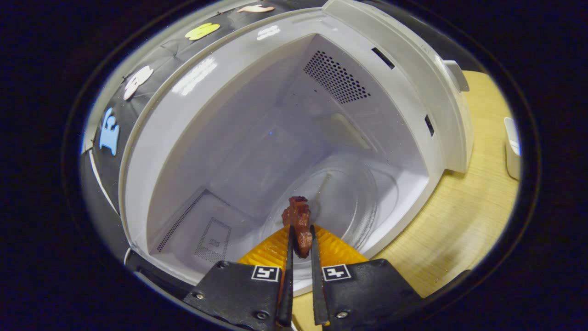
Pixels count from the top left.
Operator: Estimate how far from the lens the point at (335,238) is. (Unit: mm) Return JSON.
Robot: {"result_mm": 109}
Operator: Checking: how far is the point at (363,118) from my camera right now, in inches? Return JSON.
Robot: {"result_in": 5.0}
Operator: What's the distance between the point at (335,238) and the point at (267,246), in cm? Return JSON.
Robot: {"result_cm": 5.7}
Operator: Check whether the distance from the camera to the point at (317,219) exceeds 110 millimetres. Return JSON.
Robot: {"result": true}
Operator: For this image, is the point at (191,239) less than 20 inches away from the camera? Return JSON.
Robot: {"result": true}
